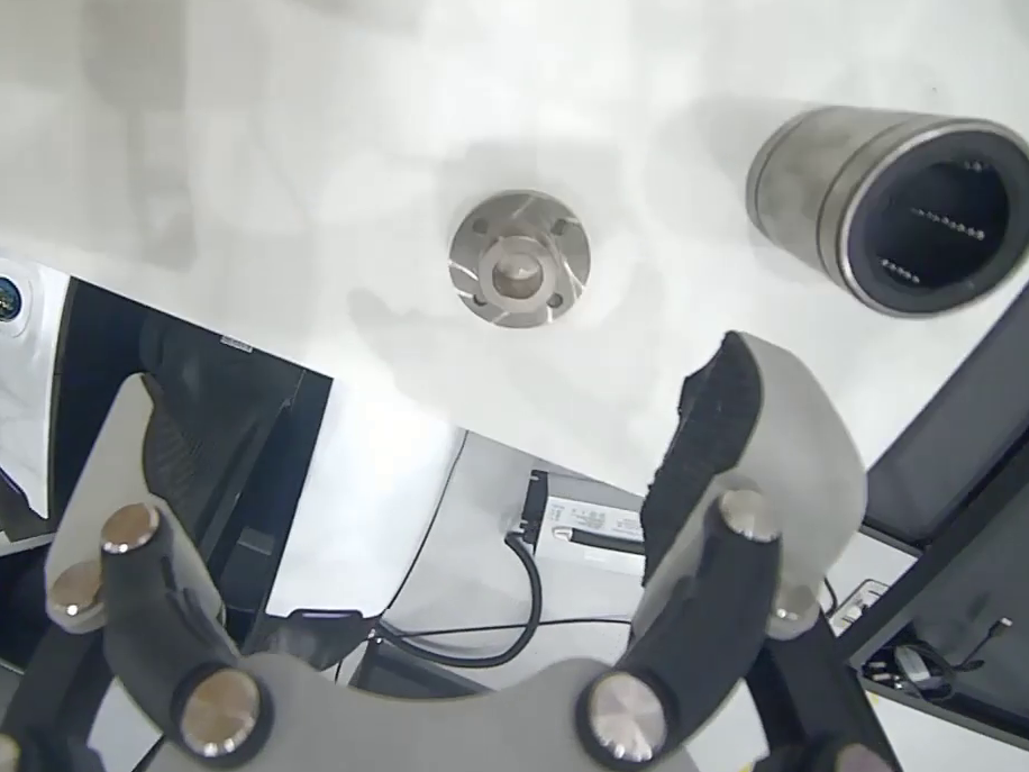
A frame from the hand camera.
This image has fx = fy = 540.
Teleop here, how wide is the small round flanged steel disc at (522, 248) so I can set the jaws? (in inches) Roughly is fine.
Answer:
~2 inches
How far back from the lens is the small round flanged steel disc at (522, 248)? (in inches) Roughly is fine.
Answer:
~8 inches
